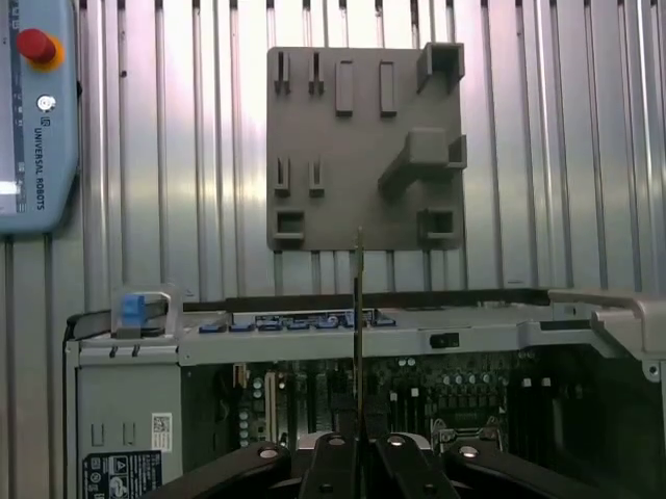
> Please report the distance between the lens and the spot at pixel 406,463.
approximately 10.2 centimeters
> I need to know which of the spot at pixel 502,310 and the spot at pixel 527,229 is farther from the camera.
the spot at pixel 527,229
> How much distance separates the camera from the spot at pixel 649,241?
approximately 45.5 centimeters
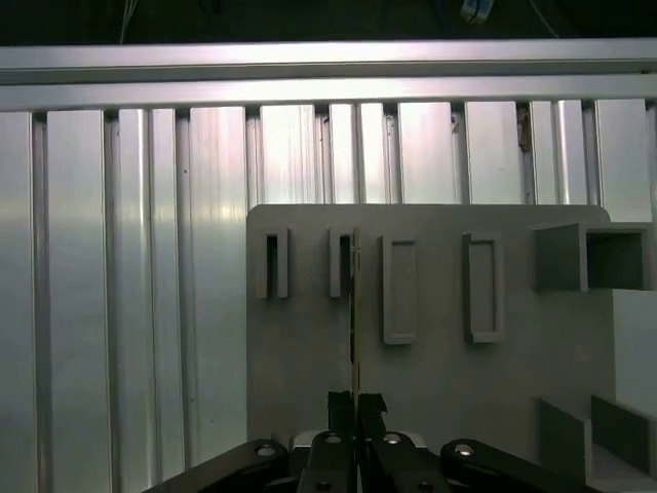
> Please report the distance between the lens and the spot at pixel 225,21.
approximately 107.3 centimeters
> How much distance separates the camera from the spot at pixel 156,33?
approximately 105.8 centimeters
